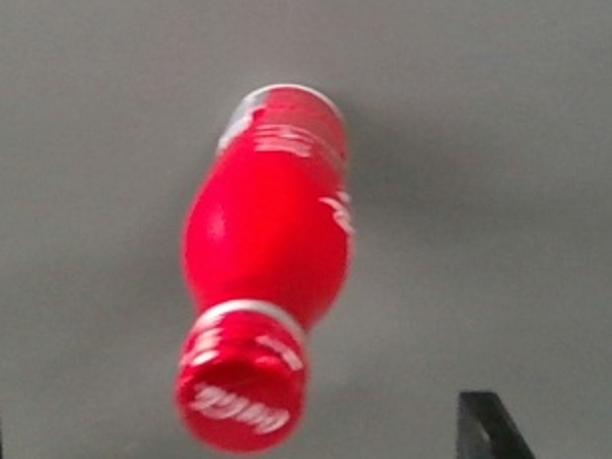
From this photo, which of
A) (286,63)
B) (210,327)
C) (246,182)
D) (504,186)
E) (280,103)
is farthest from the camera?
(504,186)

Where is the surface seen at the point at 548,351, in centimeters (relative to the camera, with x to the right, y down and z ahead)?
(11.2, 5.6, 37.5)

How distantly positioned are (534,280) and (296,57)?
0.148 meters

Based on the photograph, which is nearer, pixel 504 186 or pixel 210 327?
pixel 210 327

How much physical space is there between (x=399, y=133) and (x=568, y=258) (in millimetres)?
97

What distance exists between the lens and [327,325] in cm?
37.0

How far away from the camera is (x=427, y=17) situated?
0.313 meters

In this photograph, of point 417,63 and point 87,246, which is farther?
point 87,246

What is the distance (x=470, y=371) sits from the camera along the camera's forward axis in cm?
37.9

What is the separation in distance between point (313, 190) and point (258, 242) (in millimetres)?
28

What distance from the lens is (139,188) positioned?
343mm

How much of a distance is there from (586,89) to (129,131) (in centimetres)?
19.5

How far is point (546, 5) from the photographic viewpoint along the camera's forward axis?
31.1 centimetres

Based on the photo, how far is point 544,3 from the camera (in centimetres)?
31.0

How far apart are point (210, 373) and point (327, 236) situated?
5.6 centimetres

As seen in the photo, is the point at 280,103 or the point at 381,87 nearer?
the point at 280,103

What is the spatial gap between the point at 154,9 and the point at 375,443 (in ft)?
0.766

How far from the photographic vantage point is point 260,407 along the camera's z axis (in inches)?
6.83

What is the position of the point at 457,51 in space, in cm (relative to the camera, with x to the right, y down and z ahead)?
(6.3, -7.4, 31.8)

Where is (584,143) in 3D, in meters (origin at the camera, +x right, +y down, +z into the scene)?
(0.119, -0.037, 0.334)

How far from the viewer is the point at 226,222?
0.672ft

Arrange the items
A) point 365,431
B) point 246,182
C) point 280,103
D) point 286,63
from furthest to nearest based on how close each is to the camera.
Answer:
point 365,431
point 286,63
point 280,103
point 246,182

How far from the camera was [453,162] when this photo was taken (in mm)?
338
